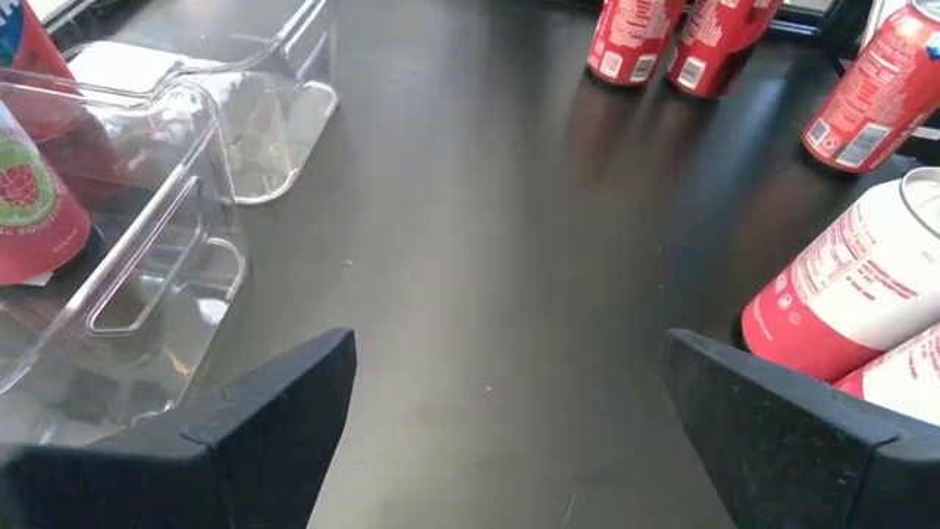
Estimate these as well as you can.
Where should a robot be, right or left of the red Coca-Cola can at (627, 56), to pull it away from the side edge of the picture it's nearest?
left
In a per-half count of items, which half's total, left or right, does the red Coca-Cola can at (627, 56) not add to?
left
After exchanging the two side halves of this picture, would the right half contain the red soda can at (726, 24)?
no
